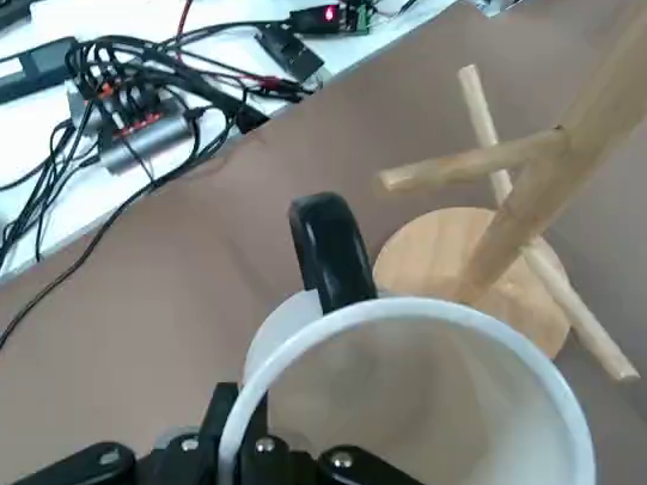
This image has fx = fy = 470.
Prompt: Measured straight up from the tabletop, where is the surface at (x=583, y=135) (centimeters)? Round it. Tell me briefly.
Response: Its height is 23 centimeters.

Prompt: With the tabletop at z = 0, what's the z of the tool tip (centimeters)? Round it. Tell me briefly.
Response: I'd estimate 22 centimeters.

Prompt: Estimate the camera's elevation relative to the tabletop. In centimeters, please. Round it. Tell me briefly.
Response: The camera is at 38 centimeters.

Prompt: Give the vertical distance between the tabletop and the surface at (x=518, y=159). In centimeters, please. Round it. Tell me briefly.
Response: Its height is 22 centimeters.

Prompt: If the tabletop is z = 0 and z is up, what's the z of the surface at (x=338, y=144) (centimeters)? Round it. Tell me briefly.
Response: Its height is 0 centimeters.

